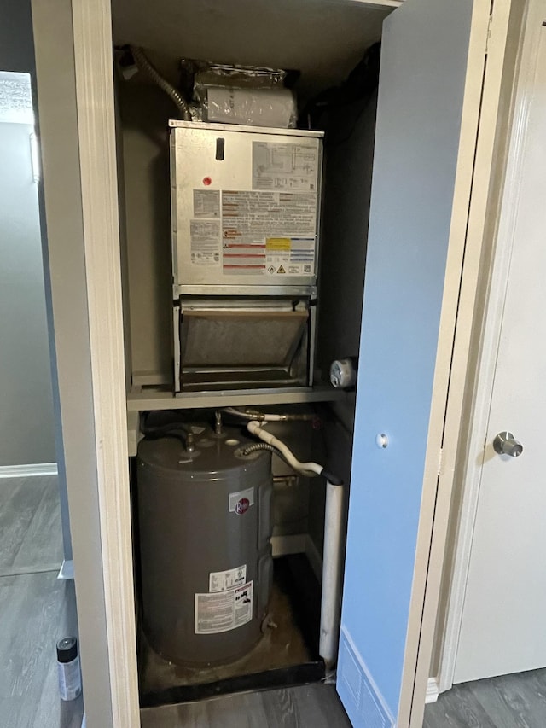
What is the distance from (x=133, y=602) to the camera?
1369 millimetres

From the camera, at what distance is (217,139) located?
60.1 inches

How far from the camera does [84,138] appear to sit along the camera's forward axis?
1.11 m

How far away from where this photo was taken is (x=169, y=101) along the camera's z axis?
188cm

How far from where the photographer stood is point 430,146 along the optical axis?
106cm

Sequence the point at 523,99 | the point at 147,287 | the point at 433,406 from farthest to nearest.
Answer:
the point at 147,287 → the point at 523,99 → the point at 433,406

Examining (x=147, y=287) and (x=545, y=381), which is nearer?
(x=545, y=381)

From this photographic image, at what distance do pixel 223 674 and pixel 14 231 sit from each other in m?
2.52

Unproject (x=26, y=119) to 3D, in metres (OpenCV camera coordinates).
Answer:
(-1.36, -1.36, 2.83)

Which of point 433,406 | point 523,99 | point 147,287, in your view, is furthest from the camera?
point 147,287

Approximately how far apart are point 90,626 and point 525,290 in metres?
1.49

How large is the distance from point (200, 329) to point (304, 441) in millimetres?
897

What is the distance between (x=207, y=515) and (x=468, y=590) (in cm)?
86

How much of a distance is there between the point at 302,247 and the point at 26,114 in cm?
205

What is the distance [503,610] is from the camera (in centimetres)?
167

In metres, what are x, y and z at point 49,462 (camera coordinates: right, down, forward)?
(-1.36, 0.60, 3.12)

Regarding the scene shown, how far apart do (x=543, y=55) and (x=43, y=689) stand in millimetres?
2375

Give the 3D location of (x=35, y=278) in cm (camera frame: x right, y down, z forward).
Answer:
(-138, -49, 296)

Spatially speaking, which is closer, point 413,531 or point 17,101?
point 413,531

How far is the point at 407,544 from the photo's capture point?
3.96 ft

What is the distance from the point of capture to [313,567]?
227cm

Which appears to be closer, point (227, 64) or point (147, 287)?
point (227, 64)

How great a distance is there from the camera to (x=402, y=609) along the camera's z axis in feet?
4.05
